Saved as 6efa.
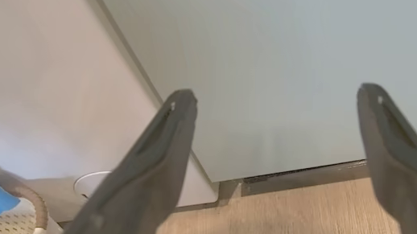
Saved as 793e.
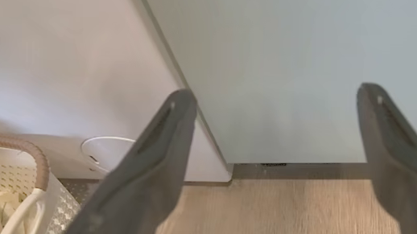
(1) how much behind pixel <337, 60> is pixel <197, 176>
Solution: 9.0 inches
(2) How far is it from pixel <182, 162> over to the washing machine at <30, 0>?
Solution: 10.2 inches
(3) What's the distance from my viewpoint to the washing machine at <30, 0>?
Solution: 11.9 inches
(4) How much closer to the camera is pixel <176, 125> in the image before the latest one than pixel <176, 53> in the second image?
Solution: 8.8 inches
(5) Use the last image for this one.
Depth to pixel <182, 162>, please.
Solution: 3.7 inches
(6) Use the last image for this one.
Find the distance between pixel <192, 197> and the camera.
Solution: 21.6 inches
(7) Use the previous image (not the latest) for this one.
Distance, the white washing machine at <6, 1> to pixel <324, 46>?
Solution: 10.0 inches
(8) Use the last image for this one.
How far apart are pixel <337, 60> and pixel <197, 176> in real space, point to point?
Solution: 11.0 inches
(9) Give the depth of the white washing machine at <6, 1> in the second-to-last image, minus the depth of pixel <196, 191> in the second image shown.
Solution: -9.3 inches
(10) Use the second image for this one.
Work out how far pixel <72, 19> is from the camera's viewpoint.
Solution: 12.2 inches
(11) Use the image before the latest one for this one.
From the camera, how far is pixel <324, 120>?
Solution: 15.9 inches
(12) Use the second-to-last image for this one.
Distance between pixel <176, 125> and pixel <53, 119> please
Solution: 14.3 inches
